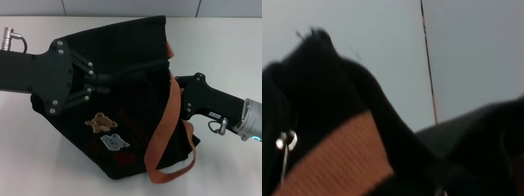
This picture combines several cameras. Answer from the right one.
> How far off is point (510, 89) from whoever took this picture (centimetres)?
77 cm
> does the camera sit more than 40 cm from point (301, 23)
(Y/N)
Y
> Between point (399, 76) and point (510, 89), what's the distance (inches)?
10 in
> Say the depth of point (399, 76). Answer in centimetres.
95 cm
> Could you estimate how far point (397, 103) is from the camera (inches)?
37 in
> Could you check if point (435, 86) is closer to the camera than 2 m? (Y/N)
Y
